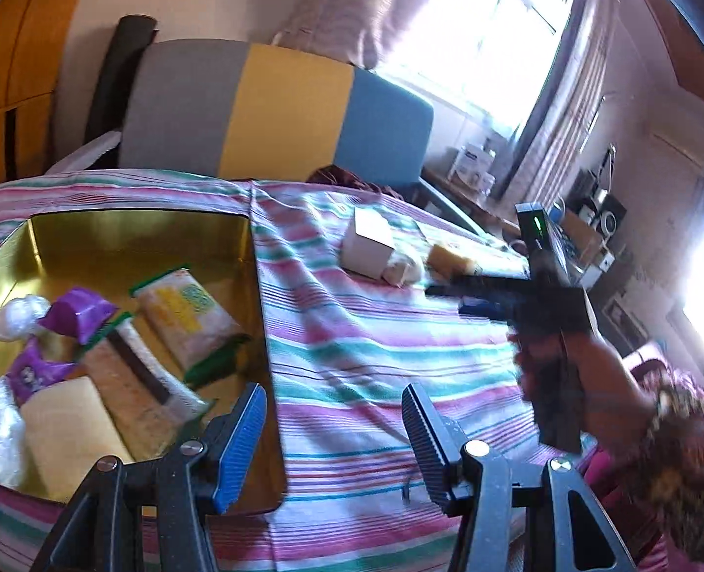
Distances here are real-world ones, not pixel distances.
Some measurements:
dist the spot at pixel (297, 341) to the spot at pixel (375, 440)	11 cm
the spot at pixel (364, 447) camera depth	19 cm
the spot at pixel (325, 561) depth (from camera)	12 cm
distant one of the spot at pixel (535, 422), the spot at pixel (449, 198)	The spot at pixel (449, 198)
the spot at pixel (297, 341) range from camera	26 cm
